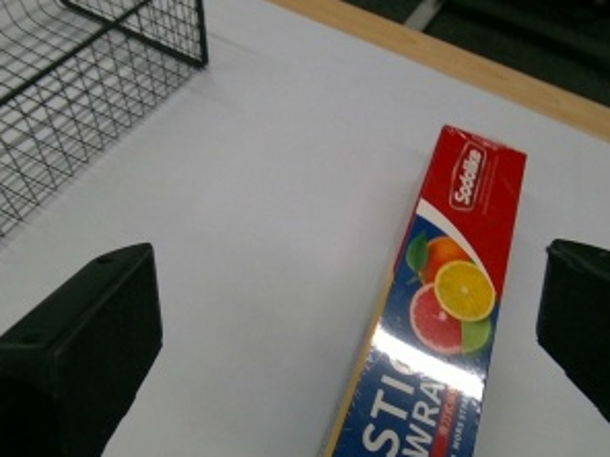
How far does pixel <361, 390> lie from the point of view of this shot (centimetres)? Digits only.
17.8
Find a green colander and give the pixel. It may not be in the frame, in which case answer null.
null
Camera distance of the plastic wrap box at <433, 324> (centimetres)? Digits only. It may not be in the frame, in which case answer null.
19.7
